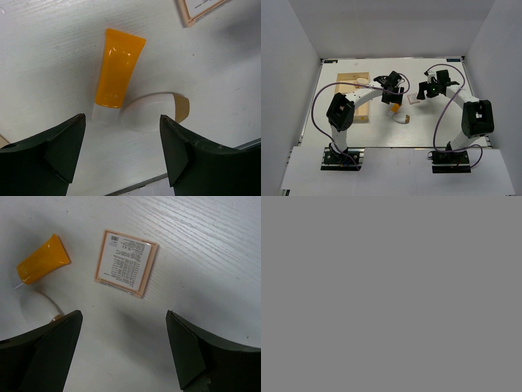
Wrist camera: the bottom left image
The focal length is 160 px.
Would moving the gripper 20cm in its pointing direction leave it still before the compact at (126, 263)? Answer yes or no.
Answer:
no
